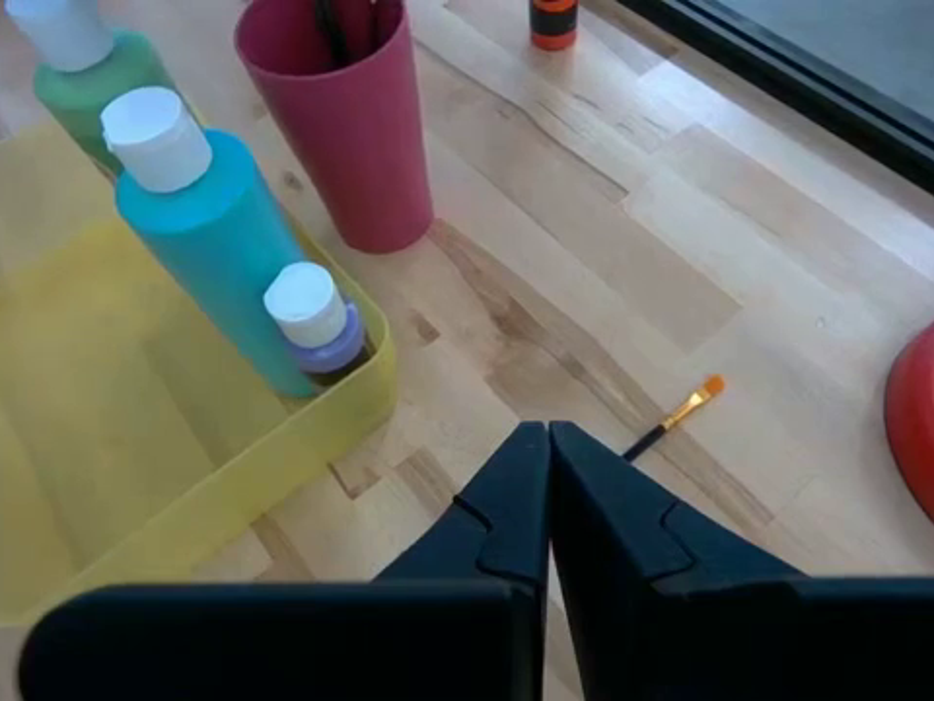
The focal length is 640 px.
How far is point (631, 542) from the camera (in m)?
0.067
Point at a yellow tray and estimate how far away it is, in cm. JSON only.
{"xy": [106, 439], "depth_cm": 32.5}
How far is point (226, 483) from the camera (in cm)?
25.2
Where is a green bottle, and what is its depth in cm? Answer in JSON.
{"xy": [102, 61], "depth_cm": 24.6}
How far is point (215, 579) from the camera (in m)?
0.289
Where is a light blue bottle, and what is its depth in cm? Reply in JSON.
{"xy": [197, 205], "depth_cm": 21.0}
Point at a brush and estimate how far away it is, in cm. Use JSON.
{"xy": [717, 382], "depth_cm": 31.5}
